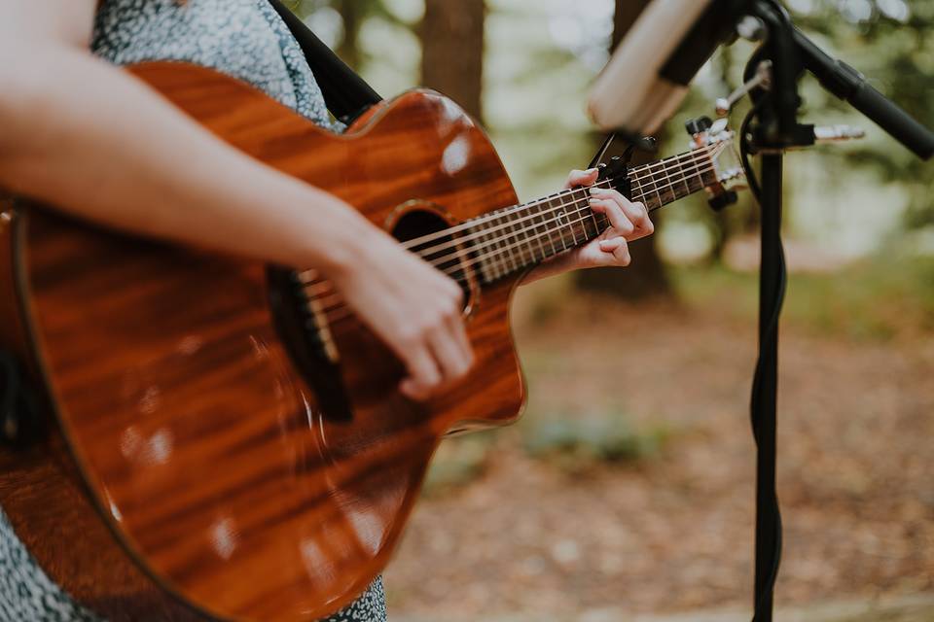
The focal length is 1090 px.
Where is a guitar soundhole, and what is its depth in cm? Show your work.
Location: (439, 247)
Edge pixels: (406, 211), (475, 293)
Span in pixels = sqrt((475 - 406)^2 + (293 - 211)^2) = 107 px
Actual span ≈ 9.8 cm
Distance from the camera = focal length * actual span / span in pixels = 1090 * 9.8 / 107 = 99.8 cm
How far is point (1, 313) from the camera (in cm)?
78.7
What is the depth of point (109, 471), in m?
0.780
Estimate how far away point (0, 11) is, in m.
0.760
